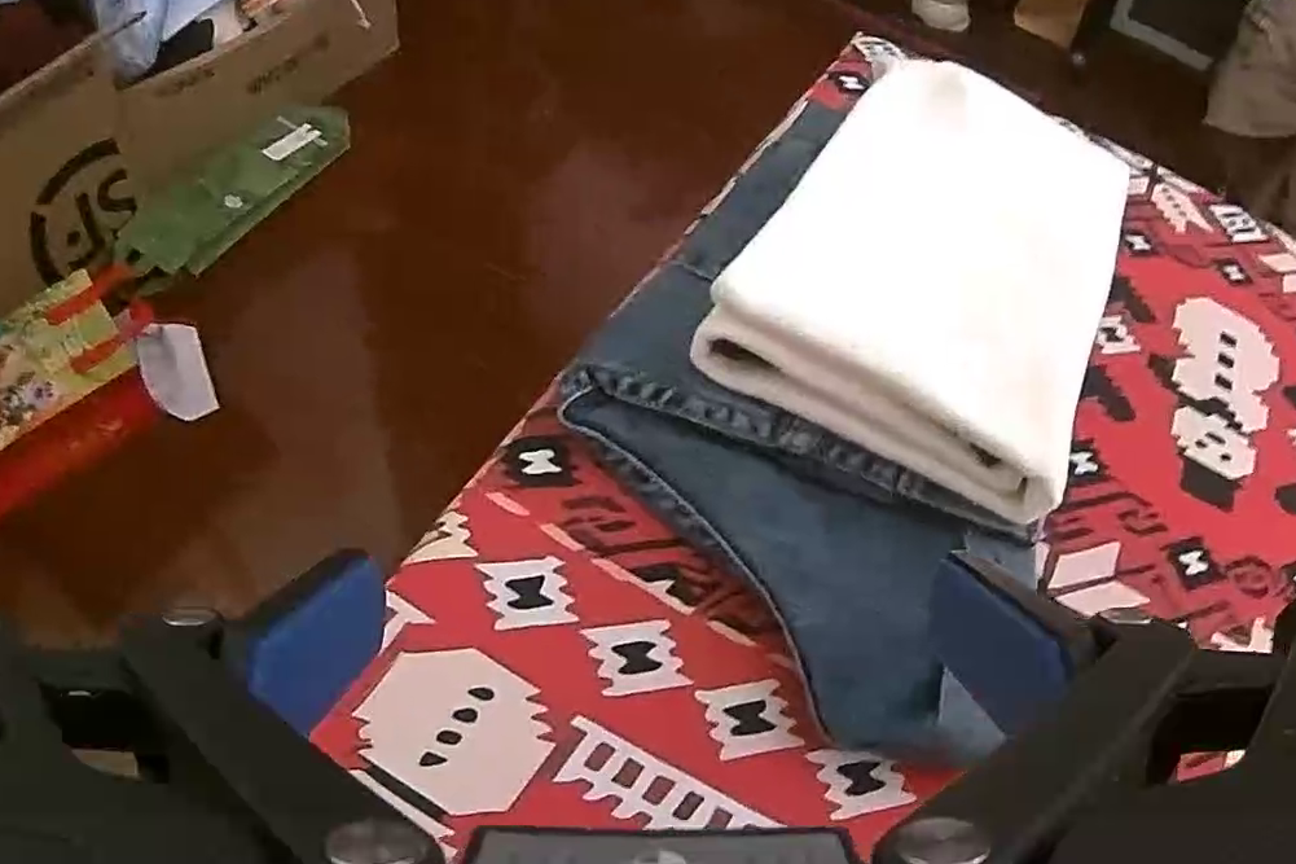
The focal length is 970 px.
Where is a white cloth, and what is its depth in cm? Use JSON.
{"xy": [918, 305], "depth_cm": 35.6}
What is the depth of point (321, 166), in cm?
127.9
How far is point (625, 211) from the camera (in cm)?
128.5
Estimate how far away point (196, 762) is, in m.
0.067
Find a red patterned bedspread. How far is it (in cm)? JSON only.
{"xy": [1278, 433], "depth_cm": 41.9}
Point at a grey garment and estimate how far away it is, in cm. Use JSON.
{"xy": [839, 533], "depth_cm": 34.0}
